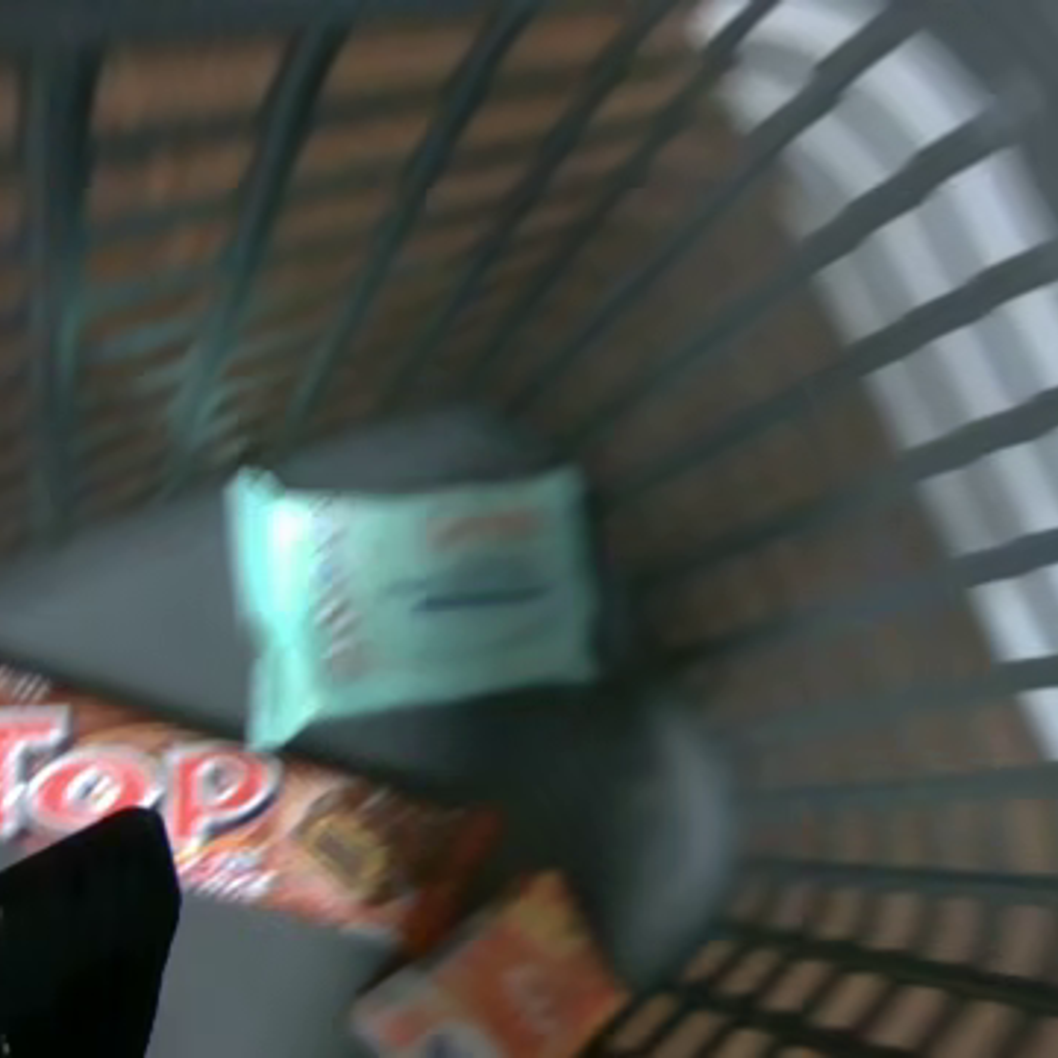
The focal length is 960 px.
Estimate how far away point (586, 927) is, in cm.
35.4
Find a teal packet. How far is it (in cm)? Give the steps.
Position in the image: (415, 598)
Edge pixels: (239, 611), (590, 579)
Span in the image = √((590 − 239)² + (611 − 579)²) = 352 px
Physical span ≈ 13.5 cm
Distance = focal length × physical span ÷ span in the image = 960 × 13.5 ÷ 352 = 36.8 cm
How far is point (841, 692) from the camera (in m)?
0.330
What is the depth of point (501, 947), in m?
0.311
